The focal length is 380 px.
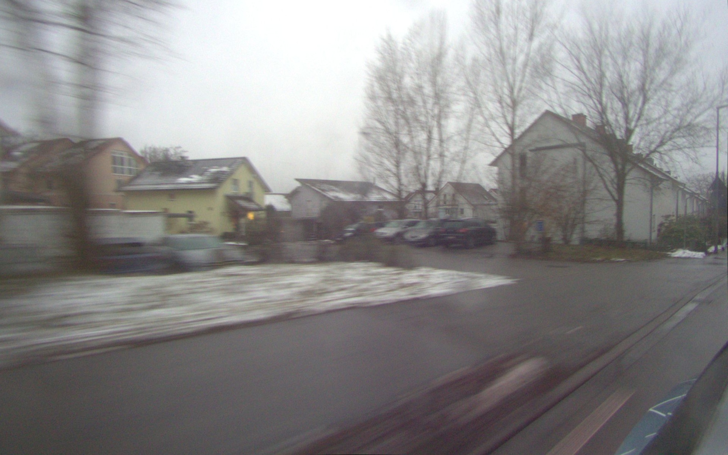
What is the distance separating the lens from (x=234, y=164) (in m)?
37.2

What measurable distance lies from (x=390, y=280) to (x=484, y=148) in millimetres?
22464

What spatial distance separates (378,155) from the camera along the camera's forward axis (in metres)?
30.5

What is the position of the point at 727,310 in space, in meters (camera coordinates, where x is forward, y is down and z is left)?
(6.72, 1.51, -6.58)

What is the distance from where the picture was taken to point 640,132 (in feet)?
59.1

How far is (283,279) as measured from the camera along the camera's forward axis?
24.9 ft

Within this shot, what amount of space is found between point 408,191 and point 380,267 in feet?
62.8

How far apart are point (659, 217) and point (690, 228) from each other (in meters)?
5.53

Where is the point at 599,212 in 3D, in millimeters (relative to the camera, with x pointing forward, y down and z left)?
(28002, -746, -17883)

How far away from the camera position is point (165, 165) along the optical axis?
132 ft

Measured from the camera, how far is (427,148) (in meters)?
26.4

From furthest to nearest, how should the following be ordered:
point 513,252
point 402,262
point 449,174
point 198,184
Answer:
point 198,184, point 449,174, point 513,252, point 402,262

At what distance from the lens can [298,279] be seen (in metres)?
7.84

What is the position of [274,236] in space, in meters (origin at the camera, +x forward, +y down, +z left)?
(13.28, 0.46, 2.99)

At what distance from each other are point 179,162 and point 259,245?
101 feet

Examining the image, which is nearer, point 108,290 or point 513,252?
point 108,290

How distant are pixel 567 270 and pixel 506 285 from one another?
427 cm

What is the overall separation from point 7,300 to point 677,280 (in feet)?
46.5

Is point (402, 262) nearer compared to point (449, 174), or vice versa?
point (402, 262)

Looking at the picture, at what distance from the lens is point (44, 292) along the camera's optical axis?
540 cm

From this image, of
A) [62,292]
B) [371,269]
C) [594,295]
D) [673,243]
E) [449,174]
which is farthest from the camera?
[449,174]

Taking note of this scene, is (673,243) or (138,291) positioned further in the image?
(673,243)

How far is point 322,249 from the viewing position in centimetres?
1339
